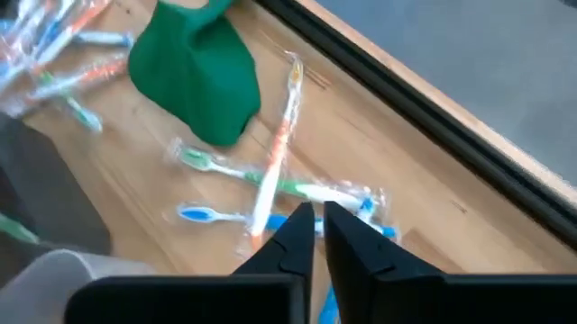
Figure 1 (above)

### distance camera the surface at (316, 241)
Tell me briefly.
It's about 240mm away.

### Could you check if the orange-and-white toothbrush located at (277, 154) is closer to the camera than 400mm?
Yes

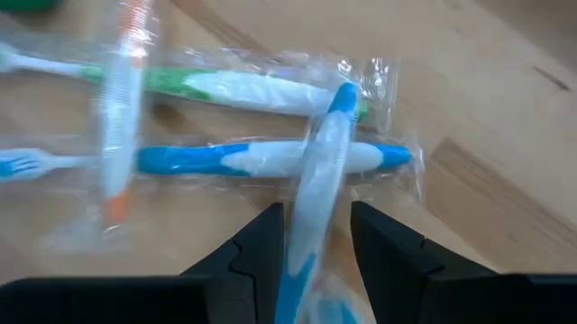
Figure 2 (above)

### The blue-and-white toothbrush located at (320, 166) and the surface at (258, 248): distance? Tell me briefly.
My estimate is 37mm.

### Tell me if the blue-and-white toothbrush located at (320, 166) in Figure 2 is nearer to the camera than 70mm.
No

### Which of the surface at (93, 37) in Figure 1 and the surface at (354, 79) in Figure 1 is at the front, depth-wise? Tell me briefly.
The surface at (354, 79) in Figure 1 is closer.

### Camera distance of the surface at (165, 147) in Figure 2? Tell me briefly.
It's about 113mm away.

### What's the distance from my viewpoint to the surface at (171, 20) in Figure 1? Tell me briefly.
The surface at (171, 20) in Figure 1 sits about 278mm away.

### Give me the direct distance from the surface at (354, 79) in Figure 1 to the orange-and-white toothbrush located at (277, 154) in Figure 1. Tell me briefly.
It comes to 108mm.

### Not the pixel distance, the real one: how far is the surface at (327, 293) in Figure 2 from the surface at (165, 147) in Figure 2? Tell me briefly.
My estimate is 84mm.

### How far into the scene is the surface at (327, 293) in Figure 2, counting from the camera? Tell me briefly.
I'd estimate 110mm.

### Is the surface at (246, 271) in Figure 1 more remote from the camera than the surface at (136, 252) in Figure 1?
No

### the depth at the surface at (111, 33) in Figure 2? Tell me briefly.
Roughly 122mm from the viewpoint.

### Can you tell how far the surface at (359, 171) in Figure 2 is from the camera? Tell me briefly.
Looks like 102mm.

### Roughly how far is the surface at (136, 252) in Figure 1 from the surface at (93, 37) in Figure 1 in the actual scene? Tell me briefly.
It comes to 255mm.

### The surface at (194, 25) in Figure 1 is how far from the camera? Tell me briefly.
The depth is 255mm.

